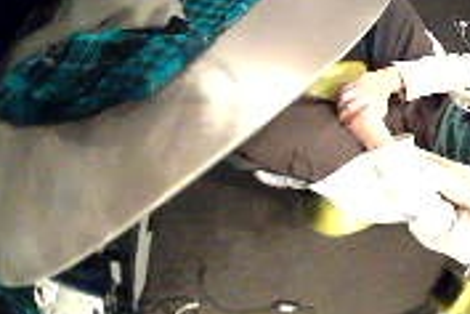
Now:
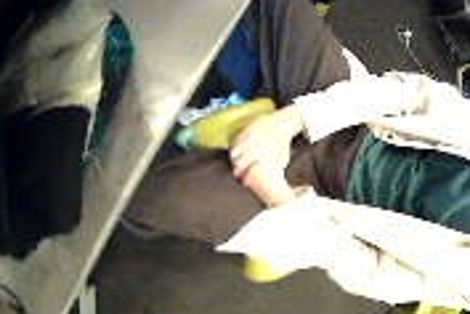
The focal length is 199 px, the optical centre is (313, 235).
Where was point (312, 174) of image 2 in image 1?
[402, 130]
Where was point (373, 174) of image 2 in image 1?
[456, 136]
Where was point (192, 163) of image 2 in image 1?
[299, 104]
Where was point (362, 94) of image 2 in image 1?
[446, 68]
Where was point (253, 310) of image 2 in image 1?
[303, 277]
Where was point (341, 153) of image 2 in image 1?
[429, 114]
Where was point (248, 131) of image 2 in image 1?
[354, 83]
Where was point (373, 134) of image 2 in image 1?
[455, 103]
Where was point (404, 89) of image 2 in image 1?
out of view
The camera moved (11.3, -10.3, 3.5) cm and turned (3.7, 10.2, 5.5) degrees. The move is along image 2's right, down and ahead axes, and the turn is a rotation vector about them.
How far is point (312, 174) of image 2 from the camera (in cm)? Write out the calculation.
Match in image 1: (402, 130)
Lens distortion: too large to triangulate
Estimated depth ≈ 42.6 cm
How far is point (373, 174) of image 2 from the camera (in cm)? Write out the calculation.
Match in image 1: (456, 136)
Lens distortion: too large to triangulate
Estimated depth ≈ 39.5 cm
